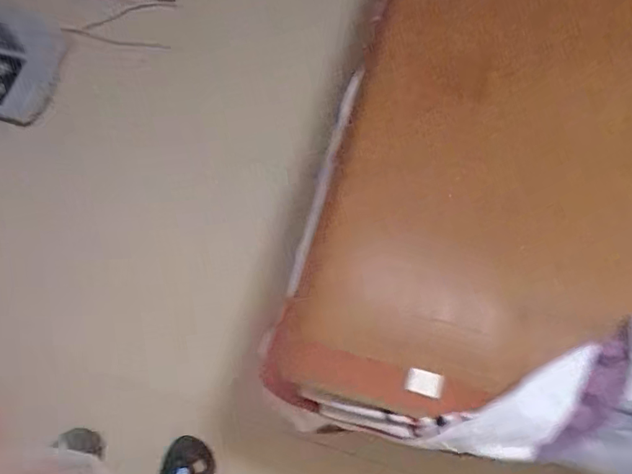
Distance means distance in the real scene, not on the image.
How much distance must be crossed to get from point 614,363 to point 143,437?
963 mm

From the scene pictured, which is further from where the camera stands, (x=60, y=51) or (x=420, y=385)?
(x=60, y=51)

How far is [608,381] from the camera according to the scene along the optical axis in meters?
0.562

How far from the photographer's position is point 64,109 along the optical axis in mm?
1110

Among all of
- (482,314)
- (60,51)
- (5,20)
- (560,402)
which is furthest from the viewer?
(60,51)

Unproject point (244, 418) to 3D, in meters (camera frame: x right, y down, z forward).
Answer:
(-0.154, 0.389, 1.042)

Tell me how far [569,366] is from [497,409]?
0.102 metres

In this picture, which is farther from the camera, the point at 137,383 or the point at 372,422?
the point at 137,383

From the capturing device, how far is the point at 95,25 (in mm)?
1010

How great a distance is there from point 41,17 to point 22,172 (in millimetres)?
381

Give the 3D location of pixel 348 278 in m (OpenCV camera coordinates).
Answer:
(0.055, 0.071, 0.836)

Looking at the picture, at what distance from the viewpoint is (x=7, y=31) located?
102.6 centimetres

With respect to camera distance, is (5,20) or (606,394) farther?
(5,20)

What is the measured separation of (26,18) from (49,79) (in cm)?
14.2

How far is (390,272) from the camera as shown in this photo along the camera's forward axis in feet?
2.739

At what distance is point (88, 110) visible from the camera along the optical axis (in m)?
1.117

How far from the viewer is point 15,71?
1.083 m

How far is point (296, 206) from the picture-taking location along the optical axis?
0.725 meters

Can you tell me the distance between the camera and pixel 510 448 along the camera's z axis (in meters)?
0.542

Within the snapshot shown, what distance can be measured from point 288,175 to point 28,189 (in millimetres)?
843

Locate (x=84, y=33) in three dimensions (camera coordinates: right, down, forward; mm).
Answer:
(-510, -447, 1070)

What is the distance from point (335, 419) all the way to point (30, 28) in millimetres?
980

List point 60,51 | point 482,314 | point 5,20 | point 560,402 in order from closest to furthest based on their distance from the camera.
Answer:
1. point 560,402
2. point 482,314
3. point 5,20
4. point 60,51
